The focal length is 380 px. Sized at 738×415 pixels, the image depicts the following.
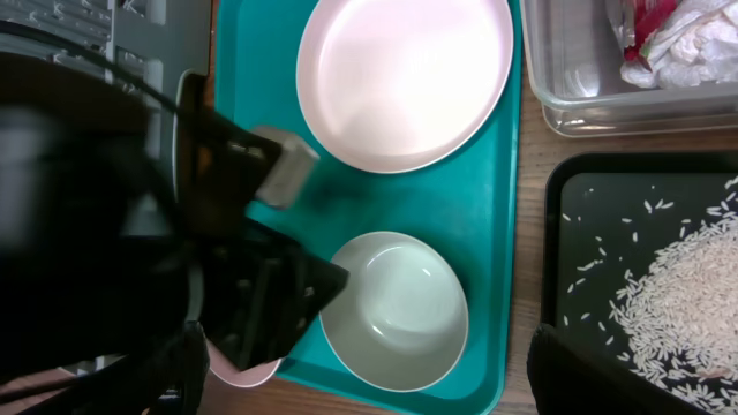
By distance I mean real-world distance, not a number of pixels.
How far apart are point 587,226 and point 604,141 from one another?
6.0 centimetres

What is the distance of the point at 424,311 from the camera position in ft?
1.014

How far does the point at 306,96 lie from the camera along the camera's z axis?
34.4 cm

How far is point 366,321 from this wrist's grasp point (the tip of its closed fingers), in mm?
240

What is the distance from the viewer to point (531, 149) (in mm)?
279

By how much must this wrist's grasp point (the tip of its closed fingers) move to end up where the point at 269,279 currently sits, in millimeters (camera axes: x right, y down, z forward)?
(-50, 3, 99)

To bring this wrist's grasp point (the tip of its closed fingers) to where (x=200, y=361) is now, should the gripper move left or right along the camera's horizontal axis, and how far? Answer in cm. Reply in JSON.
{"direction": "left", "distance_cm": 4.1}

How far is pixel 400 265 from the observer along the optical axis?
31.5 cm

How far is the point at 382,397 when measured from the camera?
32.4cm

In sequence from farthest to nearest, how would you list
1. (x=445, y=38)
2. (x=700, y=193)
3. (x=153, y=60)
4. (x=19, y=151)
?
1. (x=153, y=60)
2. (x=445, y=38)
3. (x=700, y=193)
4. (x=19, y=151)

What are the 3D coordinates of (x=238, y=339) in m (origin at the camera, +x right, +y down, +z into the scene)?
(-0.069, 0.072, 0.201)

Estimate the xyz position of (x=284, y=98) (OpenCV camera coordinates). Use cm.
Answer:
(-8.2, -10.8, 37.7)

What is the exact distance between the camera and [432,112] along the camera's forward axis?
1.001 feet

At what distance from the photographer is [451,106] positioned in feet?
0.978

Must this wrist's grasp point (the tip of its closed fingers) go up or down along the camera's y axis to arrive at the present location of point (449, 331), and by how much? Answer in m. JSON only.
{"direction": "down", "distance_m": 0.065}

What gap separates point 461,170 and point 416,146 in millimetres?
41

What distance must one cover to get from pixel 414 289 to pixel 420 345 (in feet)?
0.150

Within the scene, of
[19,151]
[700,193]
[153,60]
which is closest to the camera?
[19,151]

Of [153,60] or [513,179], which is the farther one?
[153,60]

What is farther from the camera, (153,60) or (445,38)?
(153,60)

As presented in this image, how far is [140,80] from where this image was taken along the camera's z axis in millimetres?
368

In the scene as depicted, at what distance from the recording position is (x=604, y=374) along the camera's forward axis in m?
0.066

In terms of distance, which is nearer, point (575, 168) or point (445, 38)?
point (575, 168)

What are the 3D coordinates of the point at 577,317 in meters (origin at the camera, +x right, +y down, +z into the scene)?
(0.151, 0.080, 0.265)

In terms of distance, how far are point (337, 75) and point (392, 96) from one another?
0.059 metres

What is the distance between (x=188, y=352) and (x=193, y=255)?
4.44 inches

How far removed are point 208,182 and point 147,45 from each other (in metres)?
0.263
